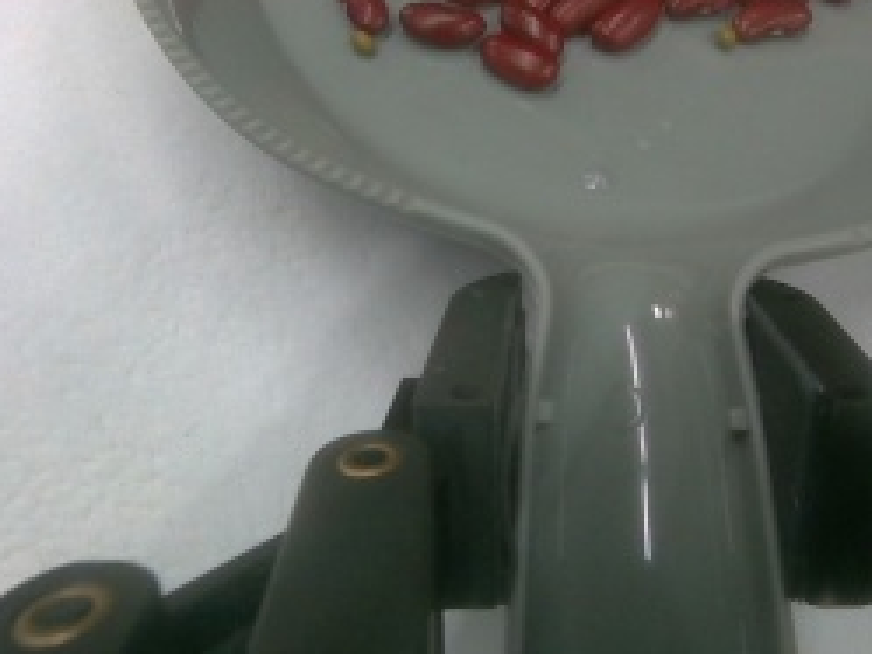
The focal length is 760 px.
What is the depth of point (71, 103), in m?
0.14
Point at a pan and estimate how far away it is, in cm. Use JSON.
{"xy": [705, 162], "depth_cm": 15.7}
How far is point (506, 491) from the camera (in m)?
0.08
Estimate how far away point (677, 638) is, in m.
0.07
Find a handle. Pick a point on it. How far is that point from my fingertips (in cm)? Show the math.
Where the fingertips would meet: pixel (618, 340), depth ≈ 11.4 cm
Handle: pixel (649, 596), depth ≈ 7.7 cm
Ahead = object depth - fingertip depth = 7.7 - 11.4 = -3.7 cm
Right of the fingertips ≈ 0.0 cm
Down from the fingertips ≈ 2.3 cm
Distance = sqrt(ahead^2 + right^2 + down^2) = sqrt((-3.7)^2 + 0.0^2 + 2.3^2) = 4.4 cm
